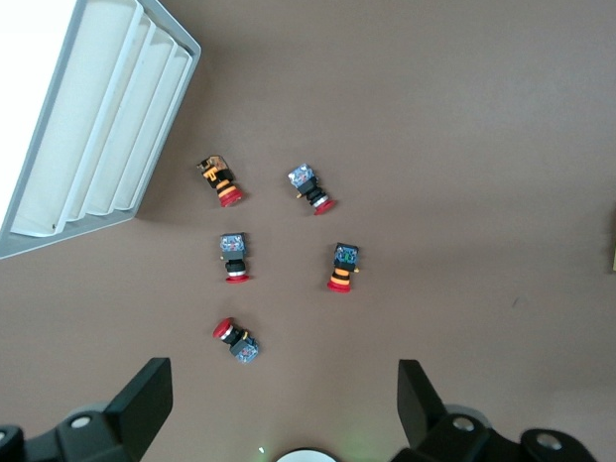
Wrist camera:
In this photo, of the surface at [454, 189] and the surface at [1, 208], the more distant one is the surface at [454, 189].
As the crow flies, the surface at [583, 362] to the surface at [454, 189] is 39.1cm.
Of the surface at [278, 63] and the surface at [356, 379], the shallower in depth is the surface at [278, 63].
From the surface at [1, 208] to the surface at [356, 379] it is 56.4cm.
